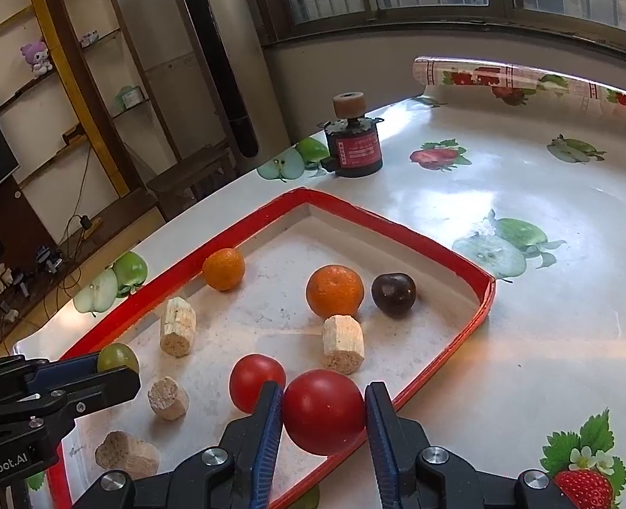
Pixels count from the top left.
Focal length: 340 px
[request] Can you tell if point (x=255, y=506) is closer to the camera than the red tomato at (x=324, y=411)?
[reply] Yes
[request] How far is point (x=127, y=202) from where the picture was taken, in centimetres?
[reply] 179.0 centimetres from the camera.
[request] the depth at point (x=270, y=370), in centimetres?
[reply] About 17.7 centimetres.
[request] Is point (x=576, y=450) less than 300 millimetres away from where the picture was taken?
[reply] Yes
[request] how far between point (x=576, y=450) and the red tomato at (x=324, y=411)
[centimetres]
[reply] That's roughly 14.3 centimetres.
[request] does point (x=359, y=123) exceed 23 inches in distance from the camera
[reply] No
